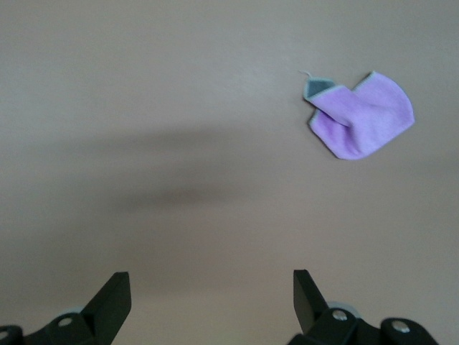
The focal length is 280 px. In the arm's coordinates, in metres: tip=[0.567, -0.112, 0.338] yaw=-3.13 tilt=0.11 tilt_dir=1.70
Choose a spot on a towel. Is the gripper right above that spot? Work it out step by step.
Towel: at (362, 116)
Where the gripper would land: (220, 164)
Error right in the picture ≈ 0.235 m
Error up in the picture ≈ 0.082 m
Picture right, in the arm's axes = (cos(yaw), sin(yaw)) = (cos(-3.13), sin(-3.13)) = (-1.000, -0.012)
Picture up, in the arm's axes = (-sin(yaw), cos(yaw)) = (0.012, -1.000)
Move = error right * picture right + error up * picture up = 0.235 * (-1.000, -0.012) + 0.082 * (0.012, -1.000) = (-0.234, -0.085) m
Goal = tip + move = (0.567, -0.112) + (-0.234, -0.085) = (0.333, -0.197) m
Length of the move = sqrt((-0.234)^2 + (-0.085)^2) = 0.249 m
Lined up (within 0.02 m)? 0.249 >= 0.02, so no
